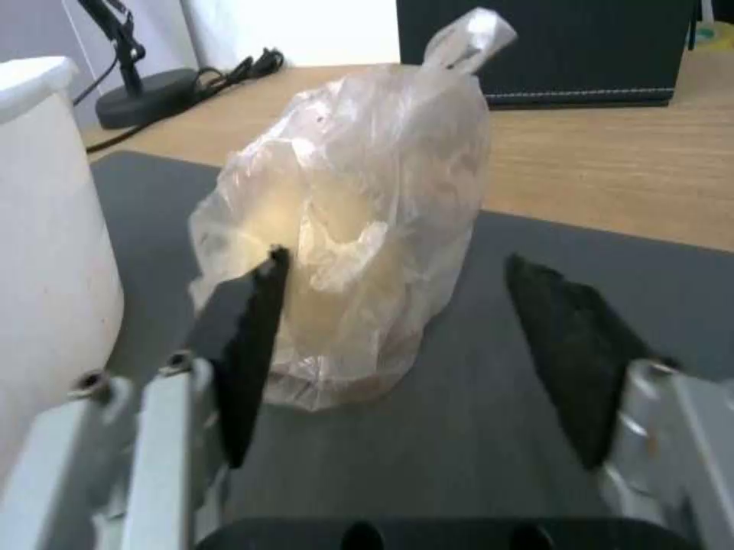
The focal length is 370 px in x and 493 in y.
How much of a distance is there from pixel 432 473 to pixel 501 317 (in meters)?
0.06

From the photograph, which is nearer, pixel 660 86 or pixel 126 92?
pixel 660 86

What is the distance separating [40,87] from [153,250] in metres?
0.13

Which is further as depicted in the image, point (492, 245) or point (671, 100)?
point (671, 100)

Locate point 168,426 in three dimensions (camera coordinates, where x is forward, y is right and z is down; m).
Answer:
(0.065, -0.035, 0.020)

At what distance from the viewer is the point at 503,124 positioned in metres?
0.29

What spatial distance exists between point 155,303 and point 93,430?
157 millimetres

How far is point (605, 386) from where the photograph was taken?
0.08 m

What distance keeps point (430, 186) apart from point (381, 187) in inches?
0.74

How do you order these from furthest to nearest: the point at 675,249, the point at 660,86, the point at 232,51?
the point at 232,51, the point at 660,86, the point at 675,249

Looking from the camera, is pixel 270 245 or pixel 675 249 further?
pixel 675 249

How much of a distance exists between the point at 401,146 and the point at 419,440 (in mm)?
76

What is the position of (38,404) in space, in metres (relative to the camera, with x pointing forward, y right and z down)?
(0.138, -0.123, 0.037)

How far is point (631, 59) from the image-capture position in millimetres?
258

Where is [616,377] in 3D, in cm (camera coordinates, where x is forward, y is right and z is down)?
(7.8, 5.2, 1.6)

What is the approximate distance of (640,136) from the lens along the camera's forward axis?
0.797 feet

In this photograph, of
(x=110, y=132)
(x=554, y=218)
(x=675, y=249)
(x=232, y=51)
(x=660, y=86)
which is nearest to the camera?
(x=675, y=249)

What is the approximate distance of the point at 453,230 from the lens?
14.3cm

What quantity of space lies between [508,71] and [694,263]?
0.18 metres

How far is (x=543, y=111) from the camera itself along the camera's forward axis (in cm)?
29.4

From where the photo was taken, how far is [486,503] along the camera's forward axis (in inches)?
4.46

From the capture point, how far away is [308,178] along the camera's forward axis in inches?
4.85

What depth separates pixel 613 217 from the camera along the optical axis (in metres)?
0.19
